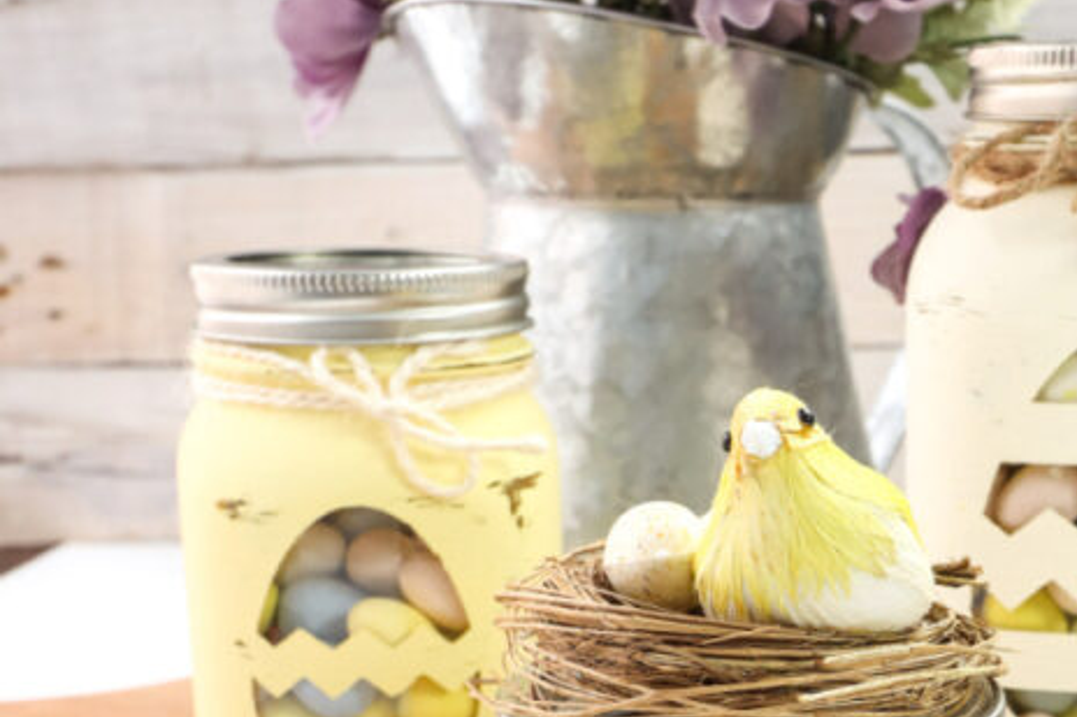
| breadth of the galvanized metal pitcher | 11.9 centimetres |
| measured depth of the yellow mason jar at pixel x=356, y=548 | 67.4 centimetres |
